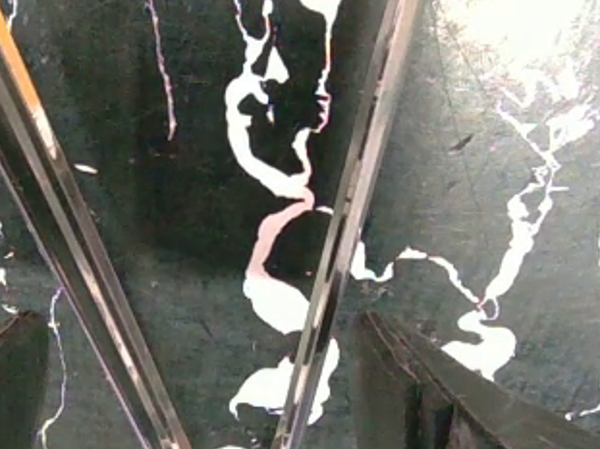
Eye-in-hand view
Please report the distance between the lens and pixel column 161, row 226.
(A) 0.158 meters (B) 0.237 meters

A

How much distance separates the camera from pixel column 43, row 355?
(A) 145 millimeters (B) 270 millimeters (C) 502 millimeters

A

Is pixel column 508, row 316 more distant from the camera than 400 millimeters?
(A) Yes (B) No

B

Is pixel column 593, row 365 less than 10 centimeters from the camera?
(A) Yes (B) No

B

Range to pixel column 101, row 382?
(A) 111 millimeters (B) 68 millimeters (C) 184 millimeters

C

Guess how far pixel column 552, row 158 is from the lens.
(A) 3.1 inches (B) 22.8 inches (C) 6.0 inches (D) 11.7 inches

C

